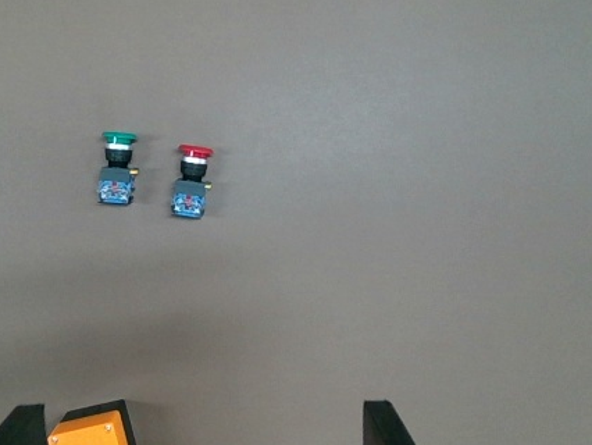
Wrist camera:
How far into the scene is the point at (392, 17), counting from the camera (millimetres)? It's 611 millimetres away.
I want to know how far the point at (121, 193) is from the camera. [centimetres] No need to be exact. I'd say 57 centimetres.
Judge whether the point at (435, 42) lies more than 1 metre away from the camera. No.
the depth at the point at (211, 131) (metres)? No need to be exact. I'd say 0.60 metres.
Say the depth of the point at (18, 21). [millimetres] The depth is 566 millimetres.
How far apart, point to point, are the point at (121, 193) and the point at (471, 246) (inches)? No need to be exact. 16 inches or so.
